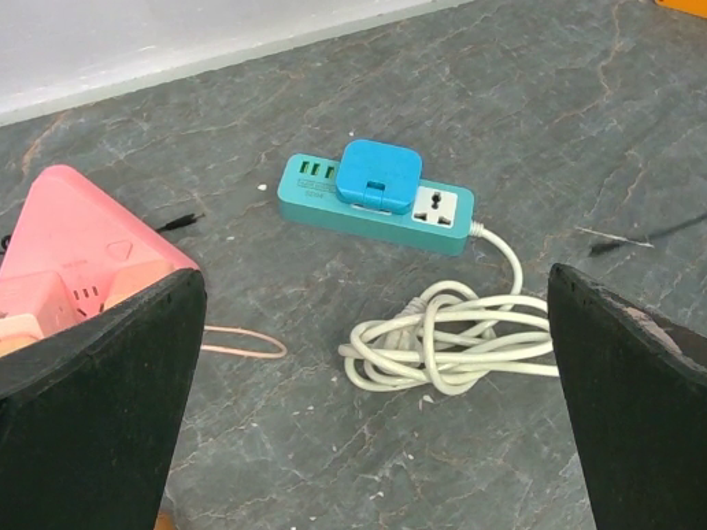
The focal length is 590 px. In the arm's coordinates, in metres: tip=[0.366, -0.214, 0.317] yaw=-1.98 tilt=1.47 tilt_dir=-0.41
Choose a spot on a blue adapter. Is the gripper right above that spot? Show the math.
Blue adapter: pixel (362, 195)
Going straight down, the gripper lands at: (353, 482)
Offset right in the image ≈ 0.001 m
Offset up in the image ≈ 0.198 m
Image right, in the arm's axes = (cos(yaw), sin(yaw)) = (cos(-1.98), sin(-1.98)) = (-0.398, -0.917)
Image up, in the arm's axes = (-sin(yaw), cos(yaw)) = (0.917, -0.398)
Move = offset right * image right + offset up * image up = 0.001 * (-0.398, -0.917) + 0.198 * (0.917, -0.398) = (0.181, -0.080) m
Goal = tip + move = (0.366, -0.214) + (0.181, -0.080) = (0.547, -0.294) m
Length of the move = sqrt(0.181^2 + (-0.080)^2) = 0.198 m
Lined up (within 0.02 m)? 0.198 >= 0.02, so no
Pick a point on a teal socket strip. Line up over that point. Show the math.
Teal socket strip: pixel (430, 226)
Going straight down, the gripper lands at: (353, 482)
Offset right in the image ≈ 0.056 m
Offset up in the image ≈ 0.181 m
Image right, in the arm's axes = (cos(yaw), sin(yaw)) = (cos(-1.98), sin(-1.98)) = (-0.398, -0.917)
Image up, in the arm's axes = (-sin(yaw), cos(yaw)) = (0.917, -0.398)
Move = offset right * image right + offset up * image up = 0.056 * (-0.398, -0.917) + 0.181 * (0.917, -0.398) = (0.144, -0.123) m
Goal = tip + move = (0.366, -0.214) + (0.144, -0.123) = (0.510, -0.337) m
Length of the move = sqrt(0.144^2 + (-0.123)^2) = 0.189 m
Lined up before the move (within 0.02 m)? 0.189 >= 0.02, so no
